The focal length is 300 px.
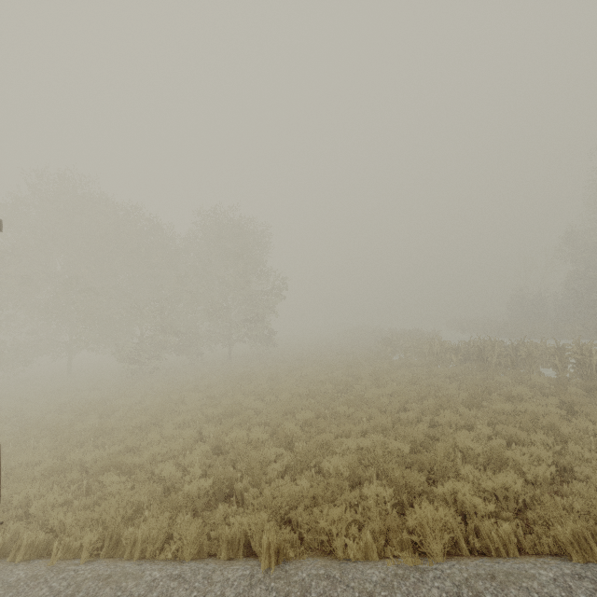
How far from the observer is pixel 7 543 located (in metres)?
5.36

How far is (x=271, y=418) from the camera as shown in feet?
35.2

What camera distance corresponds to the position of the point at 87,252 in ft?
77.2

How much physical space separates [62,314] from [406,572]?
90.1 feet

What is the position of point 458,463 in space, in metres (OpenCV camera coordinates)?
(3.59, 3.70, 6.70)

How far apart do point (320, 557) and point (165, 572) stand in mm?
2249

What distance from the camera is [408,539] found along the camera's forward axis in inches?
184

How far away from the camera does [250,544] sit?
4.99 m

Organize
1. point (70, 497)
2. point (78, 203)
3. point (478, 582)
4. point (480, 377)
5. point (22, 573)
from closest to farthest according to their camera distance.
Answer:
1. point (478, 582)
2. point (22, 573)
3. point (70, 497)
4. point (480, 377)
5. point (78, 203)

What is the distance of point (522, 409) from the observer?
9352 mm

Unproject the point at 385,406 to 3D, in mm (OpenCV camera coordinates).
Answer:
(3264, 4032, 11172)

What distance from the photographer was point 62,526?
5.43 meters

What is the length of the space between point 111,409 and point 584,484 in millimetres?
16061

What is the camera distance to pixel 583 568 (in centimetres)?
369

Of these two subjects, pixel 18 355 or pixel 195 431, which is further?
pixel 18 355

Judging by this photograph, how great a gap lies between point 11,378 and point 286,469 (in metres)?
31.9

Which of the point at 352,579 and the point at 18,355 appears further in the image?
the point at 18,355

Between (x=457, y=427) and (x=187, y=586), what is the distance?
7875mm

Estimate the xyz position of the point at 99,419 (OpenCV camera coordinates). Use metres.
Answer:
(-8.25, 5.00, 12.37)

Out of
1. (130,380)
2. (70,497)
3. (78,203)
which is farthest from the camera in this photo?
(78,203)

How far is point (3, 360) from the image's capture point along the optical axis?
21938mm

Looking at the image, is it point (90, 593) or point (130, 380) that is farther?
point (130, 380)
